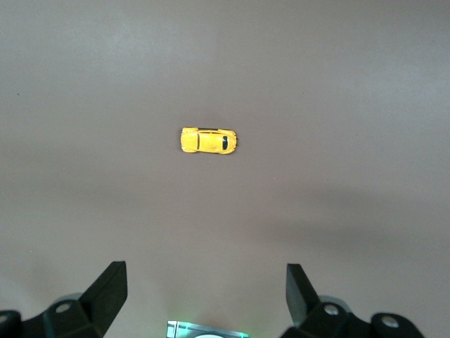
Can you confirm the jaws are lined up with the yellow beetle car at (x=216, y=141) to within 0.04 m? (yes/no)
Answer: No.
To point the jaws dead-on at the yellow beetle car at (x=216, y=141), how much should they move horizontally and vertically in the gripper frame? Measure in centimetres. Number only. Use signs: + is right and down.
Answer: [-0.5, -7.3]
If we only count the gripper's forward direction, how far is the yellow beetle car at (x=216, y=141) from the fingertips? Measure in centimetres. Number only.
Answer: 35.2
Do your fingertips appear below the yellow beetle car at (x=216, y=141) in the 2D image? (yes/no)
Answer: Yes.
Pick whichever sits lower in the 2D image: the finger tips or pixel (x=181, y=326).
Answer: Pixel (x=181, y=326).
